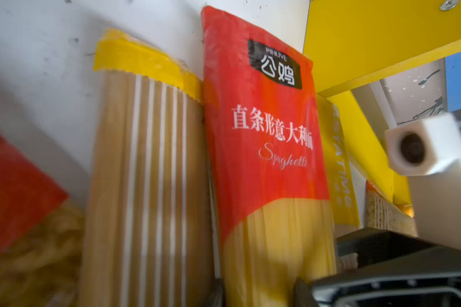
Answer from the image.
[INFO] fingertip aim correction toward the red spaghetti pack at (260, 100): Right: 0.003 m, then up: 0.073 m.
[INFO] forward TCP travel left to the red spaghetti pack at (260, 100): 0.049 m.
